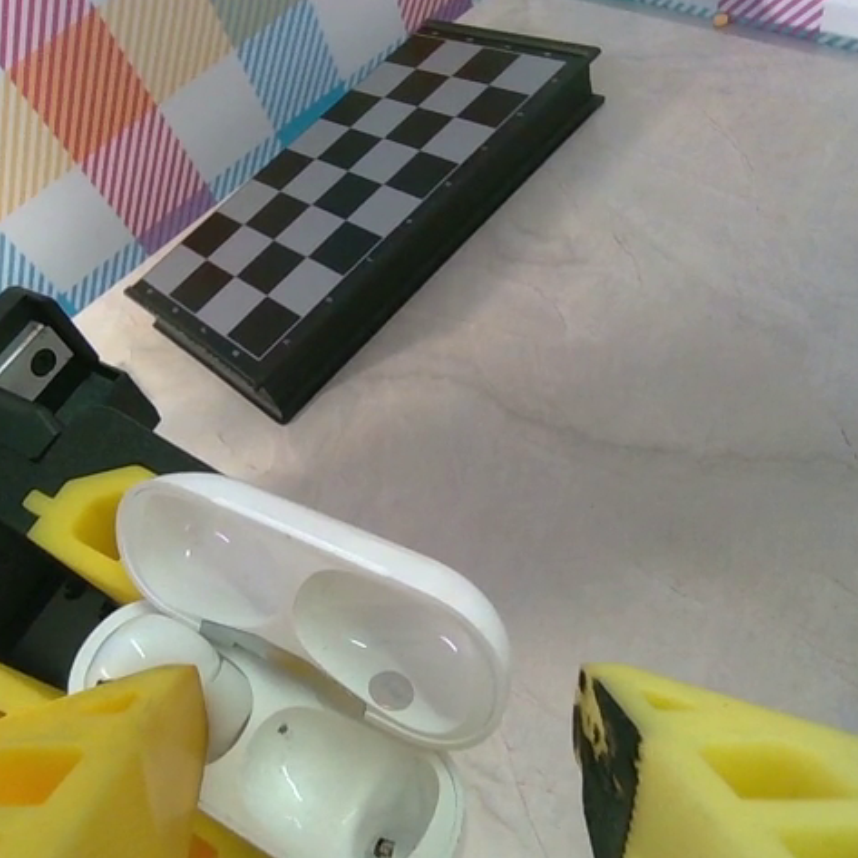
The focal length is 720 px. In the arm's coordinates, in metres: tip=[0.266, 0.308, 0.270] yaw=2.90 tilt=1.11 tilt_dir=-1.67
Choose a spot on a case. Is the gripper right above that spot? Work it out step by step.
Case: pixel (334, 603)
Going straight down, the gripper lands at: (389, 701)
Gap right in the picture: about -0.004 m
Gap up in the picture: about 0.009 m
Picture right, in the arm's axes = (cos(yaw), sin(yaw)) = (cos(2.90), sin(2.90)) = (-0.971, 0.239)
Picture up, in the arm's axes = (-sin(yaw), cos(yaw)) = (-0.239, -0.971)
Move = gap right * picture right + gap up * picture up = -0.004 * (-0.971, 0.239) + 0.009 * (-0.239, -0.971) = (0.002, -0.010) m
Target = tip + move = (0.266, 0.308) + (0.002, -0.010) = (0.268, 0.298) m
Length of the move = sqrt(0.002^2 + (-0.010)^2) = 0.010 m
Lined up (within 0.02 m)? 0.010 < 0.02, so yes
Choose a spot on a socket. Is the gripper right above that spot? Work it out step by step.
Socket: pixel (352, 800)
Going straight down, the gripper lands at: (389, 701)
Gap right in the picture: about -0.005 m
Gap up in the picture: about -0.012 m
Picture right, in the arm's axes = (cos(yaw), sin(yaw)) = (cos(2.90), sin(2.90)) = (-0.971, 0.239)
Picture up, in the arm's axes = (-sin(yaw), cos(yaw)) = (-0.239, -0.971)
Move = gap right * picture right + gap up * picture up = -0.005 * (-0.971, 0.239) + (-0.012) * (-0.239, -0.971) = (0.008, 0.010) m
Target = tip + move = (0.266, 0.308) + (0.008, 0.010) = (0.274, 0.318) m
Length of the move = sqrt(0.008^2 + 0.010^2) = 0.013 m
Lined up (within 0.02 m)? 0.013 < 0.02, so yes
